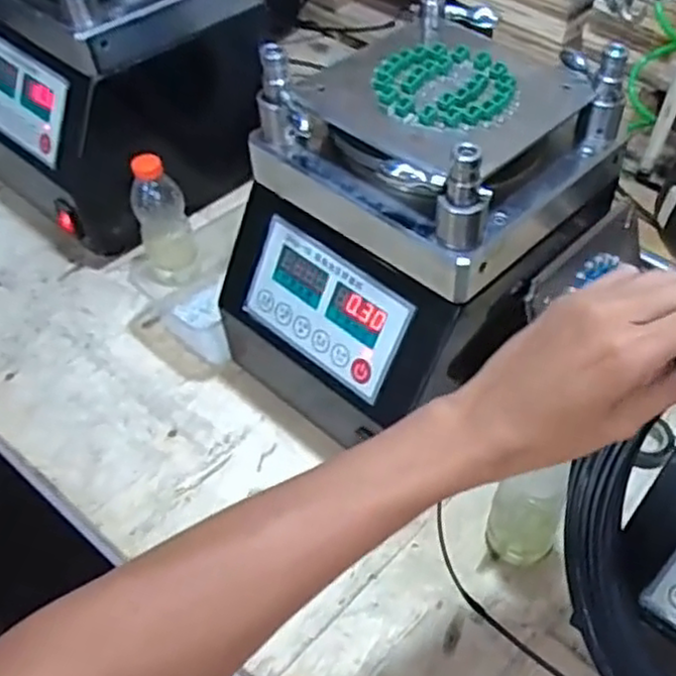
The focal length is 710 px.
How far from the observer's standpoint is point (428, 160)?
1.614ft

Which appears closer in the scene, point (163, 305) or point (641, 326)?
point (641, 326)

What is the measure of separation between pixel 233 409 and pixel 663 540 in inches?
16.52

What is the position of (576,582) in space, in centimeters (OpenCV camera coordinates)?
(14.7, 15.1, 40.9)

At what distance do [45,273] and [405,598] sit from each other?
22.14 inches

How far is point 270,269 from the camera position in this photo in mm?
611

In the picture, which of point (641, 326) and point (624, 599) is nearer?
point (641, 326)

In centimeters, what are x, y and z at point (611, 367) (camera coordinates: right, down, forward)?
(12.9, 1.4, 32.3)

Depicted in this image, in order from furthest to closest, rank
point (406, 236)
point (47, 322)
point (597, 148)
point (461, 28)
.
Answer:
point (47, 322)
point (461, 28)
point (597, 148)
point (406, 236)

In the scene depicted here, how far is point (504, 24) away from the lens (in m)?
1.080

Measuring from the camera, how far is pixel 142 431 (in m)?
0.694

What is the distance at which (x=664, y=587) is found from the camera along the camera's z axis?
0.419m

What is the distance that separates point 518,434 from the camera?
0.350m

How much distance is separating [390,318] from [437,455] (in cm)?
19.6

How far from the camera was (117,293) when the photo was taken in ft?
2.727

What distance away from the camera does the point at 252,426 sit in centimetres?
69.0

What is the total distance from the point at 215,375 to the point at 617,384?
0.486m

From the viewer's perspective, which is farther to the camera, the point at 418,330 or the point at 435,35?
the point at 435,35

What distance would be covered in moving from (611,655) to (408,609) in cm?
19.1

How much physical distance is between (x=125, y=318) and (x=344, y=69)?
0.373 metres

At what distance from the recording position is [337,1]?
4.383ft

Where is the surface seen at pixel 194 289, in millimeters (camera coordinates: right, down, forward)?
(-156, -50, 833)

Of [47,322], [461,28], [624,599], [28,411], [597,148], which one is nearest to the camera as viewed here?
[624,599]
